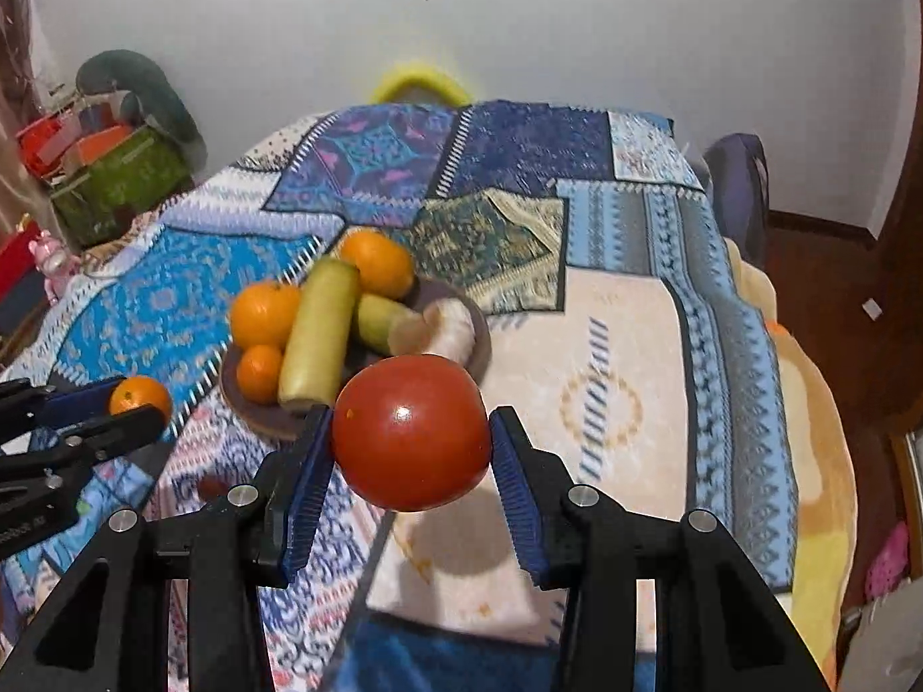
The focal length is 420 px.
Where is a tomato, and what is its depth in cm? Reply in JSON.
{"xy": [411, 432], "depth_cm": 10.1}
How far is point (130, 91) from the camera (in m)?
1.102
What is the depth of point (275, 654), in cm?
15.2
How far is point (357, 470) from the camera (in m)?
0.105
